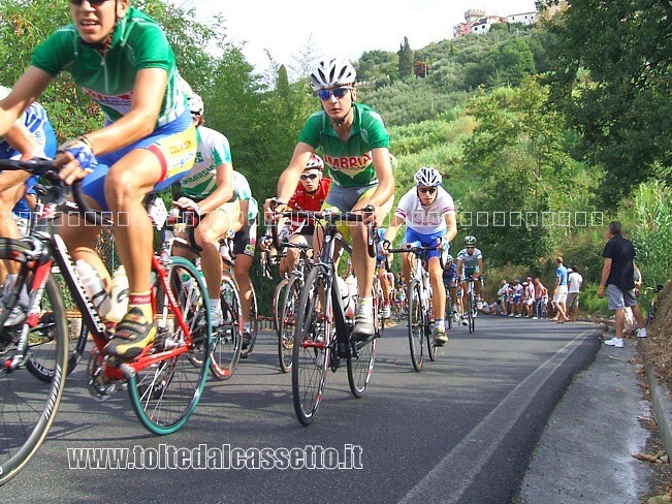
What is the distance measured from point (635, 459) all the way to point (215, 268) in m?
3.52

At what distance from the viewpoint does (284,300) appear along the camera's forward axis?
6.14m

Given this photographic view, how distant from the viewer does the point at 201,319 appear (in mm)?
4804

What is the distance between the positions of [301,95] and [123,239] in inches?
674

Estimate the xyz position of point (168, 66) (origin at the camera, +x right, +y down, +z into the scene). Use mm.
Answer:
(-856, -949, 3815)

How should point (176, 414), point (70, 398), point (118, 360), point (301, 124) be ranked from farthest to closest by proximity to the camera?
point (301, 124)
point (70, 398)
point (176, 414)
point (118, 360)

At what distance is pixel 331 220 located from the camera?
5.42 metres

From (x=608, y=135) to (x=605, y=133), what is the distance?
427mm

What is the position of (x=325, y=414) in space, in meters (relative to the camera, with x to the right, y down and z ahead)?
(-0.07, 1.13, 5.16)

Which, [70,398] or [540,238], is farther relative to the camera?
[540,238]

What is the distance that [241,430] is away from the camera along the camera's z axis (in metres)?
4.50

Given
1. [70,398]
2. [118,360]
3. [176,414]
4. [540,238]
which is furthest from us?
[540,238]

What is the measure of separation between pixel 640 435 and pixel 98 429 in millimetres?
3751

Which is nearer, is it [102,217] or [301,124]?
[102,217]

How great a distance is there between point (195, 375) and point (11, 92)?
2012 mm

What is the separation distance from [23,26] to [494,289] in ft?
126

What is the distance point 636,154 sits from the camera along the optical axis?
1927 centimetres

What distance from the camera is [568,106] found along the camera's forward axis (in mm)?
21707

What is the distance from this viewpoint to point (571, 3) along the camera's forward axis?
20883 millimetres

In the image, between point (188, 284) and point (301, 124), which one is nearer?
point (188, 284)

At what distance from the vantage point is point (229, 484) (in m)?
3.47

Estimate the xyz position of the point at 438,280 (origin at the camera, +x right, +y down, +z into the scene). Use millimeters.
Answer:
(1226, 340, 8919)

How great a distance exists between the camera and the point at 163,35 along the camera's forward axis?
3.90m
